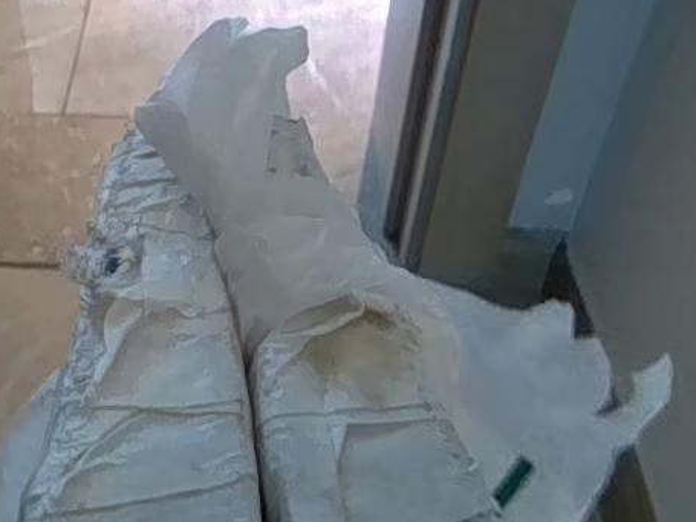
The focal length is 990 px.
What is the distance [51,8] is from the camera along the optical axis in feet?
4.473

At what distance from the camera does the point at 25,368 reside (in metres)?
0.956

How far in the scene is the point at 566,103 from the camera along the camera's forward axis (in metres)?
0.934

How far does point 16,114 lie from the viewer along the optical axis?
120.6 centimetres

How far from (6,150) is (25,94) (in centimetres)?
11.3

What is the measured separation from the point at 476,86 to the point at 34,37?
2.320ft

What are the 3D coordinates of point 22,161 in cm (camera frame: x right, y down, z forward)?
(-39.7, -11.9, 114.6)

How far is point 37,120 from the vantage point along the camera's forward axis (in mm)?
1201

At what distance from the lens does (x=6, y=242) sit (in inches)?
41.70

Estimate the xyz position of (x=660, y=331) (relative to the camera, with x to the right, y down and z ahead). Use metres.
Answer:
(0.242, 0.055, 0.873)

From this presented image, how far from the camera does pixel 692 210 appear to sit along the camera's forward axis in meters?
0.821

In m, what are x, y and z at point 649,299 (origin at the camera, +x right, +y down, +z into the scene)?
(0.239, 0.030, 0.892)

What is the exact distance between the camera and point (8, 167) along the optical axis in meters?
1.139

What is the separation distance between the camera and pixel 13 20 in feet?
4.390
